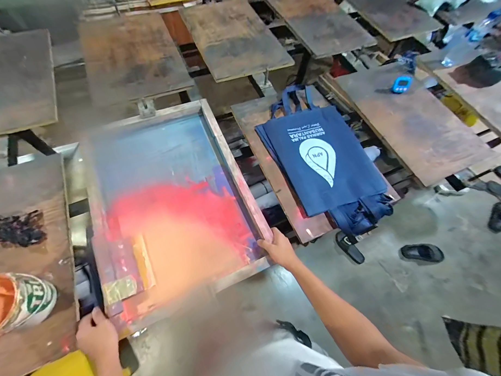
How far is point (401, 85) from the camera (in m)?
0.95
